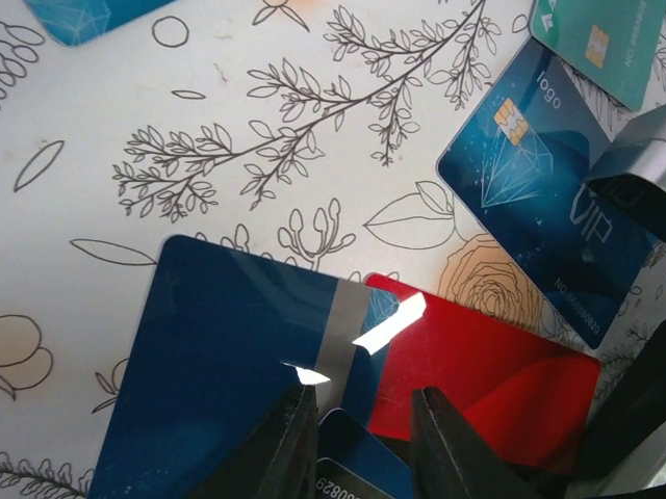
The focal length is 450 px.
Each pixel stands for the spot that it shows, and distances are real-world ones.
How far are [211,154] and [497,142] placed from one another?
0.245ft

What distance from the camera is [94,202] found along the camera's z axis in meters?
0.081

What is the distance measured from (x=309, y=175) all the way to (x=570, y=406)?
11.1cm

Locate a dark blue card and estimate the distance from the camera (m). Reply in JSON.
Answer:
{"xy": [227, 373], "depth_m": 0.093}

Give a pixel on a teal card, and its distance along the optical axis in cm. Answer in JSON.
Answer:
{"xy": [600, 42], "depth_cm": 13.1}

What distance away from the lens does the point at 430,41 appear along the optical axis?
0.353ft

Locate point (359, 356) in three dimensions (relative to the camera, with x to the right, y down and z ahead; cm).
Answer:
(0.6, 2.5, 10.5)

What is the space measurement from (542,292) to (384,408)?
2.33 inches

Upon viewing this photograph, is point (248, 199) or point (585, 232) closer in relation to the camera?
point (248, 199)

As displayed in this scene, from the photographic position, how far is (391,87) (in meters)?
0.104

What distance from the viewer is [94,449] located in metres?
0.084

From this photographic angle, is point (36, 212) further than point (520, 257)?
No

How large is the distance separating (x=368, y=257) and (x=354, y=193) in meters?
0.015

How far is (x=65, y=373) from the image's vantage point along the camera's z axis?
81 millimetres

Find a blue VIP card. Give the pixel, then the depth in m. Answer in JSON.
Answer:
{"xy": [538, 197], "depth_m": 0.126}

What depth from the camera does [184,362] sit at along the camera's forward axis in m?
0.089

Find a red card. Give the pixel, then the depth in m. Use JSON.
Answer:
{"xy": [496, 373], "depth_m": 0.123}

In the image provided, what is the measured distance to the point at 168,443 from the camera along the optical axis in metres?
0.089

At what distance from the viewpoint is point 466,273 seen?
117 mm

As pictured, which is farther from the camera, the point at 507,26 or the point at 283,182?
the point at 507,26

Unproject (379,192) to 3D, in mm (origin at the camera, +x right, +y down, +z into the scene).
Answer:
(11, -13, 105)
